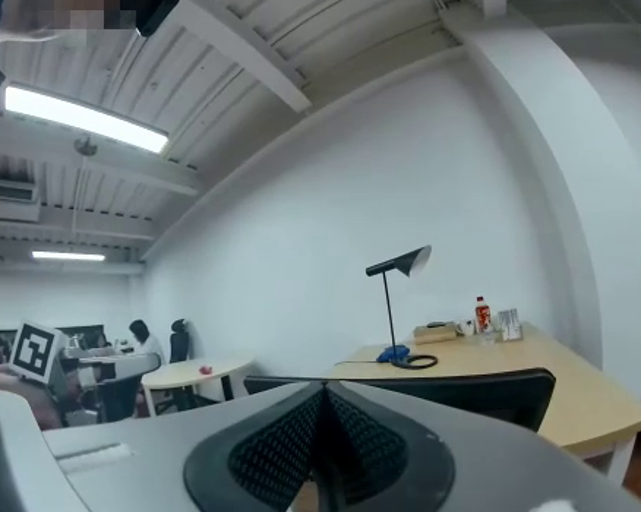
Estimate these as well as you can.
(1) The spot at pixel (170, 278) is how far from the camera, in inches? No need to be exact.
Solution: 125 in
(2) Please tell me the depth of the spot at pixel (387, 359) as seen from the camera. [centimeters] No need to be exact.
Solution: 96 cm
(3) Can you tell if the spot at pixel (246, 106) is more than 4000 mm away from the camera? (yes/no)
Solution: No
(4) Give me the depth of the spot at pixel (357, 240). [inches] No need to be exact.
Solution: 61 in
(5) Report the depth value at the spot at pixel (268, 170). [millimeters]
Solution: 2110 mm
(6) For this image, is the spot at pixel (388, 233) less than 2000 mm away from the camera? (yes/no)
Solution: Yes
